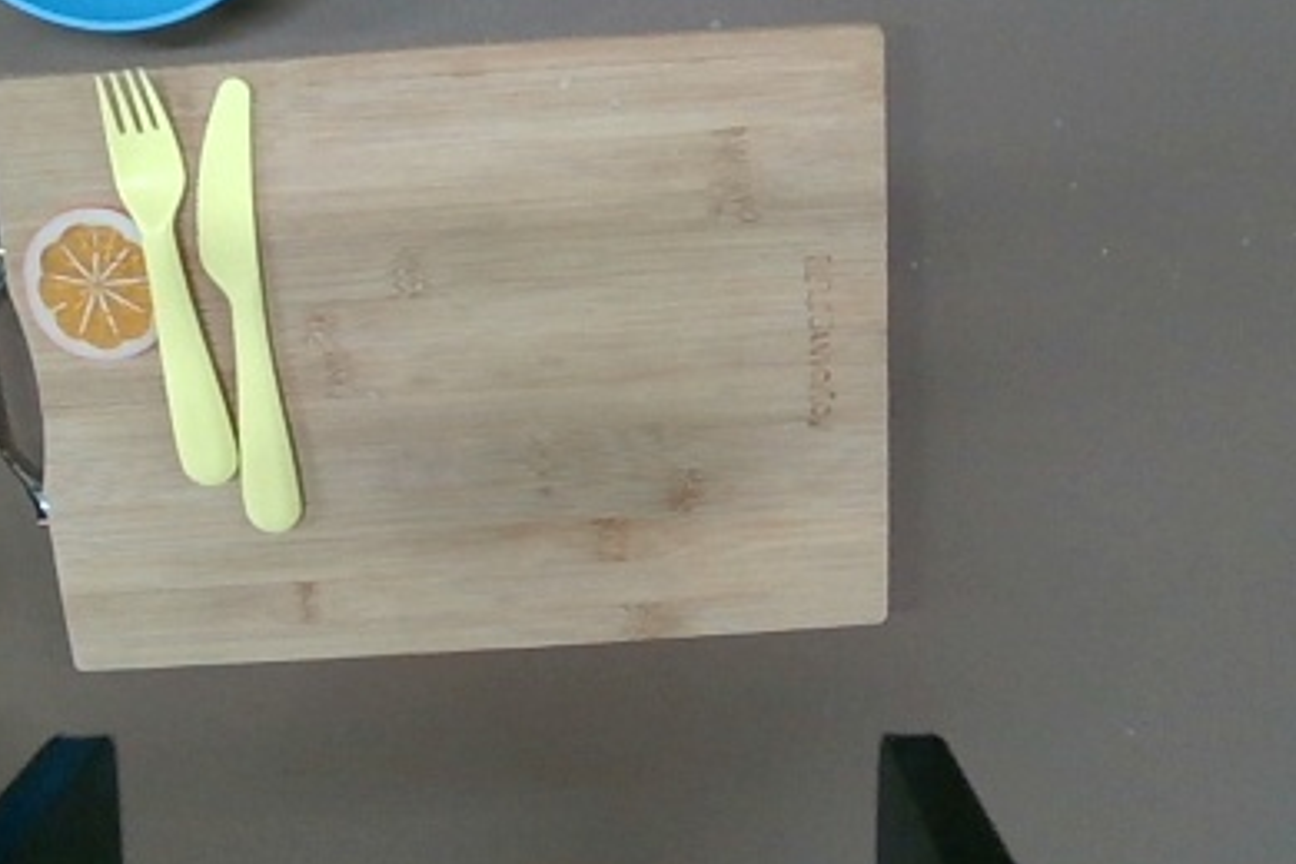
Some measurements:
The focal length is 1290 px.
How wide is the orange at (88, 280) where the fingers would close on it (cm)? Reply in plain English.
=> Somewhere near 4.5 centimetres.
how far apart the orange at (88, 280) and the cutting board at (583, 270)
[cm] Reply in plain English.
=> About 18.3 centimetres, straight-line.
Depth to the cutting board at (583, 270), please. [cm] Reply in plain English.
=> Its depth is about 48.1 centimetres.
